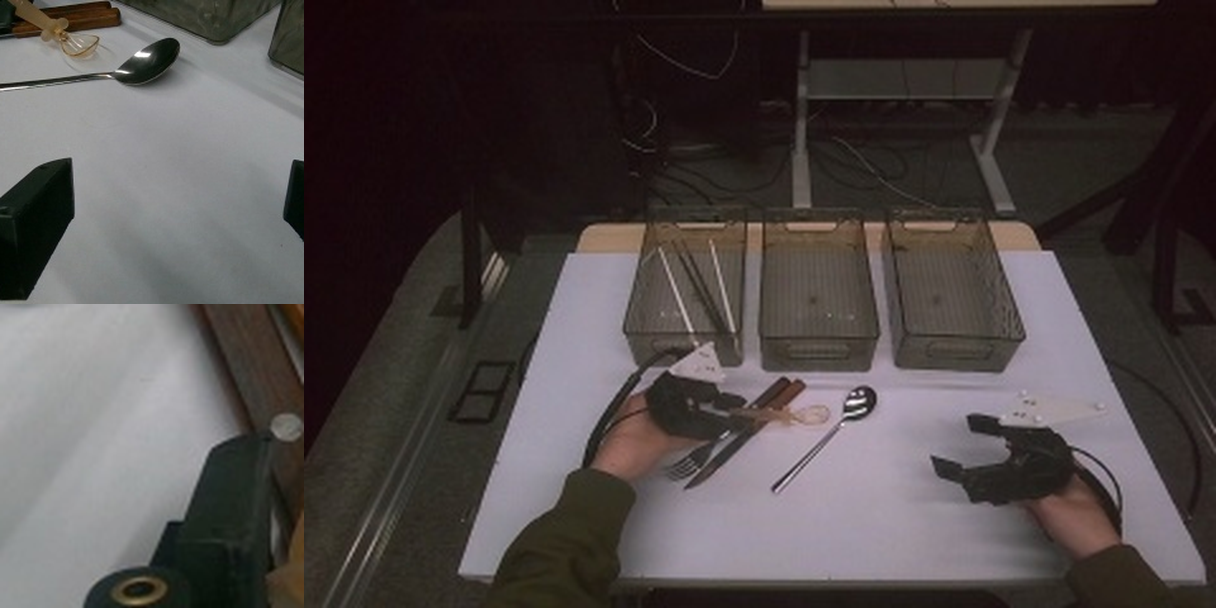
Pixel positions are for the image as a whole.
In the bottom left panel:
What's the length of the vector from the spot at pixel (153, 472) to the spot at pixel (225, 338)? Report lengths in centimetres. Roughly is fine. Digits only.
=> 3
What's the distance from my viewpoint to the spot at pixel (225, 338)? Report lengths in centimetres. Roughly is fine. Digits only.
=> 13
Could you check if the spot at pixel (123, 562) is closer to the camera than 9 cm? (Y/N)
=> N
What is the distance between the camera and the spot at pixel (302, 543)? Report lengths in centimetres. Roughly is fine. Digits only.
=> 8
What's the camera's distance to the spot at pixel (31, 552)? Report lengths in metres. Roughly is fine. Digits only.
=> 0.12
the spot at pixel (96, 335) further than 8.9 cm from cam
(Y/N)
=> Y
